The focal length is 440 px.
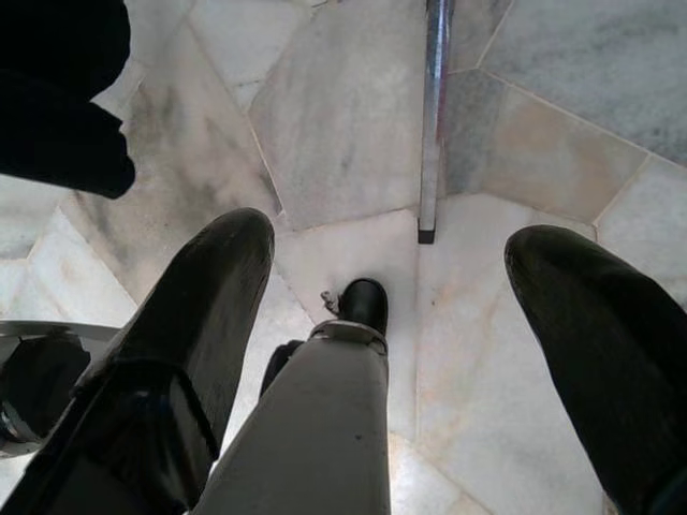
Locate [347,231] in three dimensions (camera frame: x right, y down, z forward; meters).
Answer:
(0.002, -0.029, 0.640)

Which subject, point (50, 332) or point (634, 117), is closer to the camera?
point (50, 332)

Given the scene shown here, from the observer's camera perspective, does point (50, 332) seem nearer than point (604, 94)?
Yes

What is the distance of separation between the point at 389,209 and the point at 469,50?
24.2 cm

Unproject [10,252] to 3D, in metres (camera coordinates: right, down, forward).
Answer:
(-0.594, 0.003, 0.761)

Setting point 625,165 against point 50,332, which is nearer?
point 50,332

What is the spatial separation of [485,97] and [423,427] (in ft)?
1.580

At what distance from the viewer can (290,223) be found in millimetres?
656

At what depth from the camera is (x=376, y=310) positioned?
1.948 feet

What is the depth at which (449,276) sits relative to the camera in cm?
61.9

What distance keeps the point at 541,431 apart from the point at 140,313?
669 millimetres

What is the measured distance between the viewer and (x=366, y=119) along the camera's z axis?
24.52 inches

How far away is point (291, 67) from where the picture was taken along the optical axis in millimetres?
638

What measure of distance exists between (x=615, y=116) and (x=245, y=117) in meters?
0.518

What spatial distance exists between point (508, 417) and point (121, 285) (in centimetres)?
64.0

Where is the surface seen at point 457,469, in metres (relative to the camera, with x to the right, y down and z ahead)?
(0.165, 0.322, 0.636)

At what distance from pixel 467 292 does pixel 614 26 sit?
39.8cm

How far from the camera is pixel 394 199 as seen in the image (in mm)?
624

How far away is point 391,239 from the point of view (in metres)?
0.629

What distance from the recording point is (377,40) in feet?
2.007

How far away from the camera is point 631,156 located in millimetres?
574
